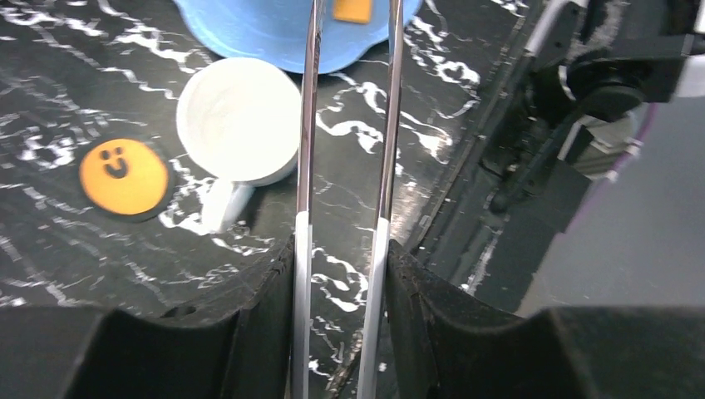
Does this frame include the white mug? yes
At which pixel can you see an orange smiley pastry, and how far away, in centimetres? column 125, row 176, 33 centimeters
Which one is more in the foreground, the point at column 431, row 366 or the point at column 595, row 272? the point at column 431, row 366
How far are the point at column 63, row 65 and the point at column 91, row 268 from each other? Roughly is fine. 19 centimeters
